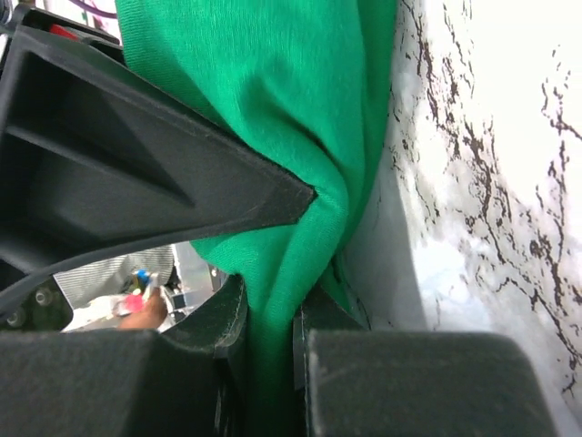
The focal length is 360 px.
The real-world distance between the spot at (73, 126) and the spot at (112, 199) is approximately 2.3 cm.
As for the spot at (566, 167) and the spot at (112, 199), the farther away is the spot at (112, 199).
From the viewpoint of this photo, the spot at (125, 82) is 8.9 cm away.
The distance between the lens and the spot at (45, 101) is 9.2 cm.
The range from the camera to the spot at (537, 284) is 7.6 cm.
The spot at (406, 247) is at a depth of 11.2 cm.
